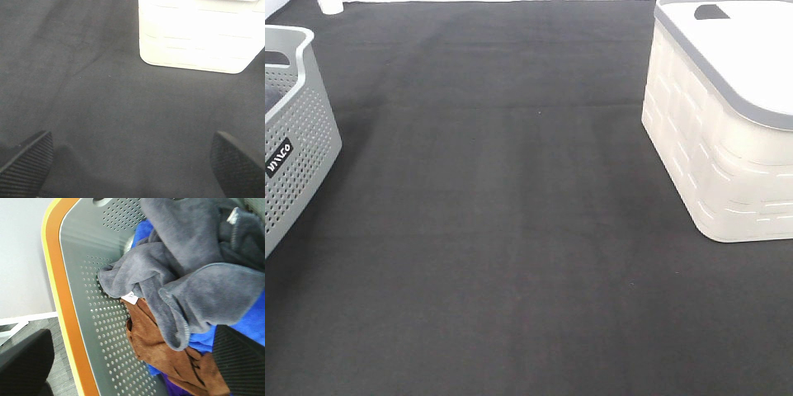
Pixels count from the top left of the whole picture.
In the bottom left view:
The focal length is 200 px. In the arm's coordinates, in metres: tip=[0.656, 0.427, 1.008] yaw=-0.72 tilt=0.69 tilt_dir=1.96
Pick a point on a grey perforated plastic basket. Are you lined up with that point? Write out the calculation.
Grey perforated plastic basket: at (95, 322)
Going straight down, the gripper lands at: (210, 306)
Error right in the picture ≈ -0.155 m
Error up in the picture ≈ -0.036 m
Picture right, in the arm's axes = (cos(yaw), sin(yaw)) = (cos(-0.72), sin(-0.72)) = (0.752, -0.659)
Picture up, in the arm's axes = (-sin(yaw), cos(yaw)) = (0.659, 0.752)
Move = error right × picture right + error up × picture up = -0.155 × (0.752, -0.659) + (-0.036) × (0.659, 0.752) = (-0.140, 0.075) m
Target = tip + move = (0.656, 0.427) + (-0.140, 0.075) = (0.516, 0.502) m
Length of the move = √((-0.140)² + 0.075²) = 0.159 m
Lined up (within 0.02 m)? 0.159 ≥ 0.02, so no
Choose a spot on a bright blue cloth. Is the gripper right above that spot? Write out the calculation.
Bright blue cloth: at (248, 326)
Going straight down, the gripper lands at: (210, 306)
Error right in the picture ≈ 0.041 m
Error up in the picture ≈ -0.024 m
Picture right, in the arm's axes = (cos(yaw), sin(yaw)) = (cos(-0.72), sin(-0.72)) = (0.752, -0.659)
Picture up, in the arm's axes = (-sin(yaw), cos(yaw)) = (0.659, 0.752)
Move = error right × picture right + error up × picture up = 0.041 × (0.752, -0.659) + (-0.024) × (0.659, 0.752) = (0.015, -0.045) m
Target = tip + move = (0.656, 0.427) + (0.015, -0.045) = (0.671, 0.382) m
Length of the move = √(0.015² + (-0.045)²) = 0.047 m
Lined up (within 0.02 m)? 0.047 ≥ 0.02, so no
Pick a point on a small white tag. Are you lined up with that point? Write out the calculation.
Small white tag: at (131, 297)
Going straight down, the gripper lands at: (210, 306)
Error right in the picture ≈ -0.125 m
Error up in the picture ≈ -0.001 m
Picture right, in the arm's axes = (cos(yaw), sin(yaw)) = (cos(-0.72), sin(-0.72)) = (0.752, -0.659)
Picture up, in the arm's axes = (-sin(yaw), cos(yaw)) = (0.659, 0.752)
Move = error right × picture right + error up × picture up = -0.125 × (0.752, -0.659) + (-0.001) × (0.659, 0.752) = (-0.095, 0.082) m
Target = tip + move = (0.656, 0.427) + (-0.095, 0.082) = (0.561, 0.509) m
Length of the move = √((-0.095)² + 0.082²) = 0.125 m
Lined up (within 0.02 m)? 0.125 ≥ 0.02, so no
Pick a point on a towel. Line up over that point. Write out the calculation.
Towel: at (194, 271)
Going straight down, the gripper lands at: (210, 306)
Error right in the picture ≈ -0.015 m
Error up in the picture ≈ 0.043 m
Picture right, in the arm's axes = (cos(yaw), sin(yaw)) = (cos(-0.72), sin(-0.72)) = (0.752, -0.659)
Picture up, in the arm's axes = (-sin(yaw), cos(yaw)) = (0.659, 0.752)
Move = error right × picture right + error up × picture up = -0.015 × (0.752, -0.659) + 0.043 × (0.659, 0.752) = (0.017, 0.042) m
Target = tip + move = (0.656, 0.427) + (0.017, 0.042) = (0.673, 0.469) m
Length of the move = √(0.017² + 0.042²) = 0.045 m
Already lined up (within 0.02 m)? 0.045 ≥ 0.02, so no
